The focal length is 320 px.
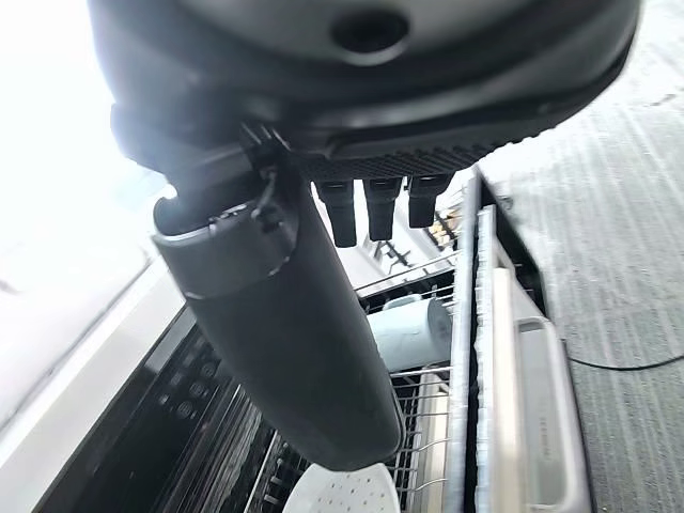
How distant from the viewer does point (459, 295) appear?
0.254 meters

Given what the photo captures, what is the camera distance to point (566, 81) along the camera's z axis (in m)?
0.047

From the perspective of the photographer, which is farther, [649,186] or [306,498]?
[649,186]

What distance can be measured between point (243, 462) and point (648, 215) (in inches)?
40.69

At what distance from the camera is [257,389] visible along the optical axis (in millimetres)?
73

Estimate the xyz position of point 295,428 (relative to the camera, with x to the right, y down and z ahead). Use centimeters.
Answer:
(-1.2, 4.0, 8.0)

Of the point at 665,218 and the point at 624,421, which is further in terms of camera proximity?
the point at 665,218

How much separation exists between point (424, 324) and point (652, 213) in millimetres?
829

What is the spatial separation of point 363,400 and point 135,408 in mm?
336

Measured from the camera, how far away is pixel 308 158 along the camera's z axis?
0.208ft

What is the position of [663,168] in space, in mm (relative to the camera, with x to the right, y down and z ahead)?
(861, -261, 856)

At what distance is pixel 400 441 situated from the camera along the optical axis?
105 mm

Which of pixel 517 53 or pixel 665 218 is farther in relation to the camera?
pixel 665 218

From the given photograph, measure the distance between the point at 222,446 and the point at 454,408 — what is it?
30.6 cm

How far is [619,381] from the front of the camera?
0.612 metres

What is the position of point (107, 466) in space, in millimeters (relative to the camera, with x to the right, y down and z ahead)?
(-214, 183, 292)

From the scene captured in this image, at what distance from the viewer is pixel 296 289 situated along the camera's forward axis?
0.066m

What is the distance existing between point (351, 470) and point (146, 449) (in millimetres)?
323

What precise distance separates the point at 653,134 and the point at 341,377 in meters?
1.358

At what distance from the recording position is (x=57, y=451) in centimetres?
25.7

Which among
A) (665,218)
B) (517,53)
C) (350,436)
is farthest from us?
(665,218)

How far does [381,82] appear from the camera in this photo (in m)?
0.046

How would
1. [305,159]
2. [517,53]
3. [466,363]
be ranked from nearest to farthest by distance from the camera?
1. [517,53]
2. [305,159]
3. [466,363]
